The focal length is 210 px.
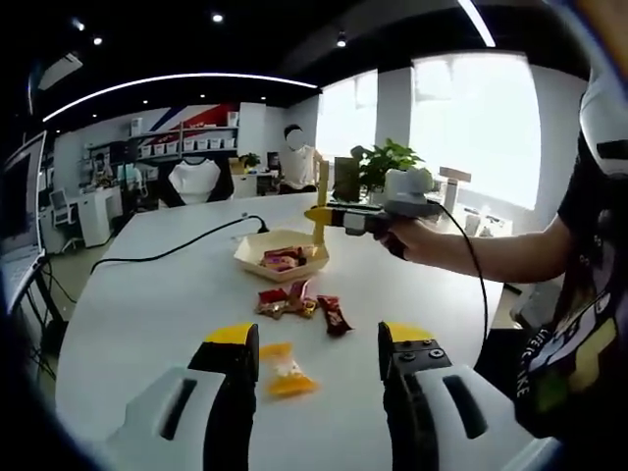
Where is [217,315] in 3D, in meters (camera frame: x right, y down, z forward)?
(-0.155, 0.125, 0.267)

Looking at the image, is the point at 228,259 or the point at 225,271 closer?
the point at 225,271

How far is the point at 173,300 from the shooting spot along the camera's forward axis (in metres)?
0.274

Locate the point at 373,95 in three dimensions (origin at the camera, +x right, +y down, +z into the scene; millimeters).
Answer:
(851, -2179, 2670)

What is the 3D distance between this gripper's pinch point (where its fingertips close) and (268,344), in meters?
0.155

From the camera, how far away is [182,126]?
11.015ft

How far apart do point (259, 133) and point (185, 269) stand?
16.417 feet

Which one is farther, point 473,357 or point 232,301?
point 232,301

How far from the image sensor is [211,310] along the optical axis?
0.901 ft

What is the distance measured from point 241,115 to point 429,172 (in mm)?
5242

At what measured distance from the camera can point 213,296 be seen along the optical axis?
0.306 metres

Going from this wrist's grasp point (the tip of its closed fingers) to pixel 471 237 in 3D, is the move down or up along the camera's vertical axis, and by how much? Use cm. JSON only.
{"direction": "up", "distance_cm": 4.3}

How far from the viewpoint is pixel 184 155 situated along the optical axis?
143.62 inches

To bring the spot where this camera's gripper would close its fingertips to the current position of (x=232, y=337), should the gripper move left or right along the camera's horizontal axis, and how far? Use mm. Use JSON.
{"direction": "left", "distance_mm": 38}

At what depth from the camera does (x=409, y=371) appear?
0.064 m

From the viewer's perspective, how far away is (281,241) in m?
0.522

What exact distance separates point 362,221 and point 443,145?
96.72 inches

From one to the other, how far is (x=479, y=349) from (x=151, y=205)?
4592mm

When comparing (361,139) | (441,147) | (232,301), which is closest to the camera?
(232,301)

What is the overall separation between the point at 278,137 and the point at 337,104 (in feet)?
6.575

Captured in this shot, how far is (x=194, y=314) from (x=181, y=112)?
5.389m

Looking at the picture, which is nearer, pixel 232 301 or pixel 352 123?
pixel 232 301

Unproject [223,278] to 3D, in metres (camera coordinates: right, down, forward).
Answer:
(-0.187, 0.087, 0.363)

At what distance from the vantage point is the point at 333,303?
1.006ft

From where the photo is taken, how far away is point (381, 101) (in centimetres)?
251.7

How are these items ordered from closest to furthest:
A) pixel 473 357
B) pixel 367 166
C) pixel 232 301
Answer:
pixel 473 357 < pixel 232 301 < pixel 367 166

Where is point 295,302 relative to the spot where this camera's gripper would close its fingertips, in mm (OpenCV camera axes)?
(-34, 55, 175)
